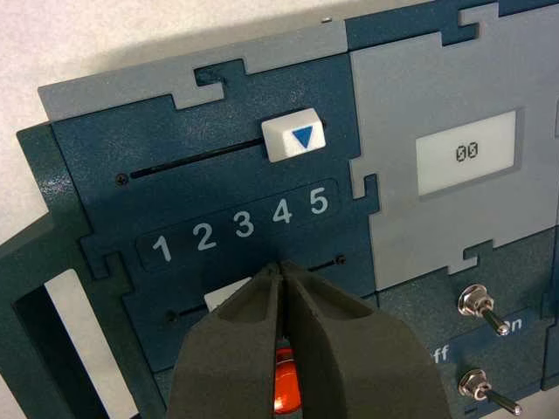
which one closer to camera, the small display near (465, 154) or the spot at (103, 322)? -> spot at (103, 322)
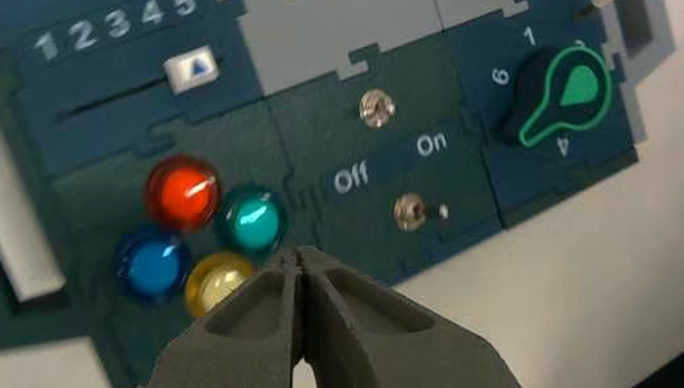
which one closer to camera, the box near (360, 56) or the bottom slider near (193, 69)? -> bottom slider
